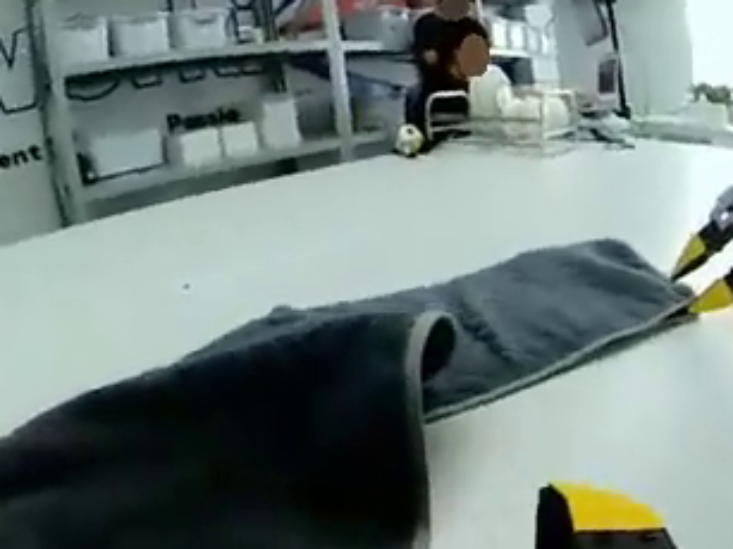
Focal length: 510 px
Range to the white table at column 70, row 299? roughly 530 millimeters
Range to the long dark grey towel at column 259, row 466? roughly 236 millimeters
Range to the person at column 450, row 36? roughly 2245 millimeters
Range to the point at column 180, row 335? roughly 430 millimeters
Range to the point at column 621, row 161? roughly 1266 millimeters
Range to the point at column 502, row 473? roughly 251 millimeters
